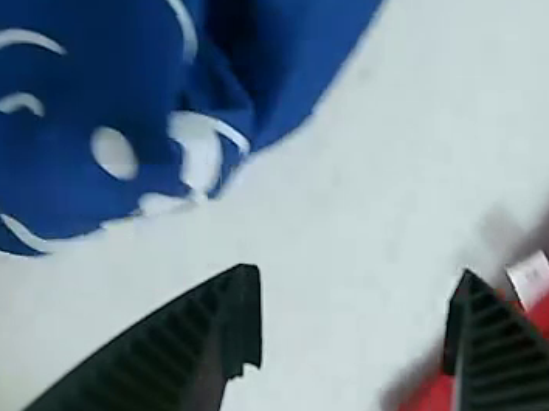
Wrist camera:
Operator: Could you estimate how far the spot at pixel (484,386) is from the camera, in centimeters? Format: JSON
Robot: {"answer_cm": 9.7}
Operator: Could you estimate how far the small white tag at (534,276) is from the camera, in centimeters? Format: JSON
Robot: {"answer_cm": 23.6}
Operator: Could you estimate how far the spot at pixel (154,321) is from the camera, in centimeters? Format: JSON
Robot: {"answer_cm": 11.5}
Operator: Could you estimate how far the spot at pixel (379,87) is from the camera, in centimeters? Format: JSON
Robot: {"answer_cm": 24.2}
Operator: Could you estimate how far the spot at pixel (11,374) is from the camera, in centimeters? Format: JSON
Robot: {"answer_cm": 23.4}
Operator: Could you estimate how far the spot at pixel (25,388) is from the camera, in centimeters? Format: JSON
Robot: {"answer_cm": 23.5}
